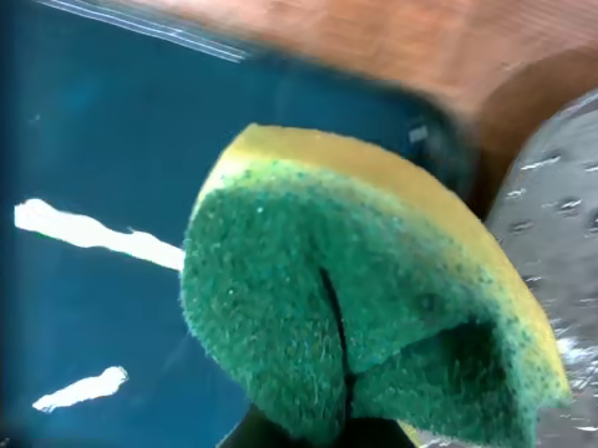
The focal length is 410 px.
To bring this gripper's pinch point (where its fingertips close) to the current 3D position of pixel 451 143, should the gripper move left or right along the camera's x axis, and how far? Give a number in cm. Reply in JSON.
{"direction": "right", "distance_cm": 5.9}

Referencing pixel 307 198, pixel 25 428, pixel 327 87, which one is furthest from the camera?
pixel 25 428

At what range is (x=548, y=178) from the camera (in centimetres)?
16.7

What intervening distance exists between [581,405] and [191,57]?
272 millimetres

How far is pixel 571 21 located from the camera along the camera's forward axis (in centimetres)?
14.4

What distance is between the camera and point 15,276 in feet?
0.655

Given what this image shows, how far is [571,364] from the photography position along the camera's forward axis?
20.9cm

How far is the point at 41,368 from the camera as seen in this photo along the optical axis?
225mm

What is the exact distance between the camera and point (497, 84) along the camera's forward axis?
154 mm

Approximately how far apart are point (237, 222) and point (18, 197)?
0.531ft

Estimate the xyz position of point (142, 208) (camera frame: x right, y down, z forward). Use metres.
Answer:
(-0.068, -0.007, 0.182)

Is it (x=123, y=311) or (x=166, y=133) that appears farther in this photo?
(x=123, y=311)

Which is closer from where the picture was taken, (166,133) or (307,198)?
(307,198)

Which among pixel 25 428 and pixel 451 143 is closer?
pixel 451 143

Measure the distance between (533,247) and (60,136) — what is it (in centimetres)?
21.1

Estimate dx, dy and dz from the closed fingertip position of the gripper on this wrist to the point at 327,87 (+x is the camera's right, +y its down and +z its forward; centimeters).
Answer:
(0.6, -8.7, 6.1)

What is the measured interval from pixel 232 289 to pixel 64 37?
14.0 cm

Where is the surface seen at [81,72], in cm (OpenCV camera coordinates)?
(-8.3, -5.8, 15.8)

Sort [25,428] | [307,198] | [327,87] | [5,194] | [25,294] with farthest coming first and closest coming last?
[25,428]
[25,294]
[5,194]
[327,87]
[307,198]

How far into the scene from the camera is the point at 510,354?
0.062 metres

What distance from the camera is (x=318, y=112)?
0.525 ft

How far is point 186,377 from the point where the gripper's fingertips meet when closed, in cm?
15.4

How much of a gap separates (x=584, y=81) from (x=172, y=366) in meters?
0.235

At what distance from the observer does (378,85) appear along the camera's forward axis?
15.6 centimetres

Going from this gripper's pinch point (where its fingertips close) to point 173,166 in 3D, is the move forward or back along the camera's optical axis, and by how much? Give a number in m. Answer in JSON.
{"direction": "forward", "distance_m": 0.077}

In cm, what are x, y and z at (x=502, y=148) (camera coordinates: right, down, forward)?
(8.5, -3.2, 16.4)

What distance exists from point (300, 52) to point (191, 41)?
0.134ft
